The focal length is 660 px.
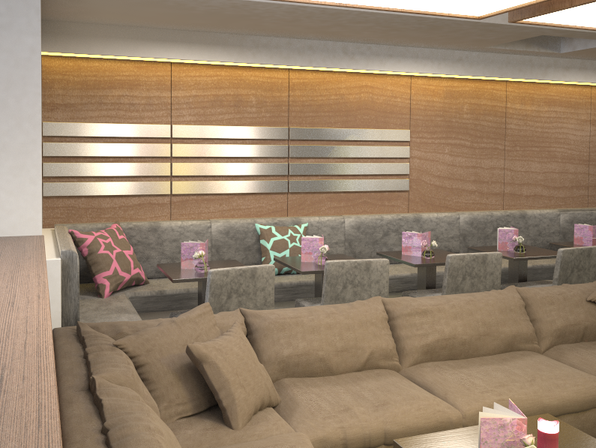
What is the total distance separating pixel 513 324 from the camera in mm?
3305

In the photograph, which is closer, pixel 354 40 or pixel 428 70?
pixel 354 40

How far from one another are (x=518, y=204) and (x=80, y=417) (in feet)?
15.9

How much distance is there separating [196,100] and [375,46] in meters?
1.44

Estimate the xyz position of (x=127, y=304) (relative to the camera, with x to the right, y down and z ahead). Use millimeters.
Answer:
(-997, 465, 3899)

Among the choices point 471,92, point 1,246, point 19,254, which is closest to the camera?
point 19,254

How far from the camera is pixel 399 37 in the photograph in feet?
15.5

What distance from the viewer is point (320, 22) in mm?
4128

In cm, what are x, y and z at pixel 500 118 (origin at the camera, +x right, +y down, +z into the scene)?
(177, -92, 577)

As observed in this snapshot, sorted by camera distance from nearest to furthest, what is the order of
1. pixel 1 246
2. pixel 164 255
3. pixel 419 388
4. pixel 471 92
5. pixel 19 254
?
pixel 19 254, pixel 1 246, pixel 419 388, pixel 164 255, pixel 471 92

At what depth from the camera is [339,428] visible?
8.08ft

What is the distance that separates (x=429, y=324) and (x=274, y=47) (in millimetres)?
2494

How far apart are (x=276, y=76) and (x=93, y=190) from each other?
5.20ft

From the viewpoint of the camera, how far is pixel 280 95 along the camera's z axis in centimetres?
500

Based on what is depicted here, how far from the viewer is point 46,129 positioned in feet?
14.4

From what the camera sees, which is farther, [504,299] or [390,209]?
[390,209]

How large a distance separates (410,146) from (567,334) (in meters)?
2.42

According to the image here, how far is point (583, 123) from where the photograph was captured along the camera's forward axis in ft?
20.1

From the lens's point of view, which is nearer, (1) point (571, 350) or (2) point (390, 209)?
(1) point (571, 350)

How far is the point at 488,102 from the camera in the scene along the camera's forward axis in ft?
18.7

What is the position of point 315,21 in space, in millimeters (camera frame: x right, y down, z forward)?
(109, -1277, 4106)

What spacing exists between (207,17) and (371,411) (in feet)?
8.48

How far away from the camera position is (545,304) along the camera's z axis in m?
3.43
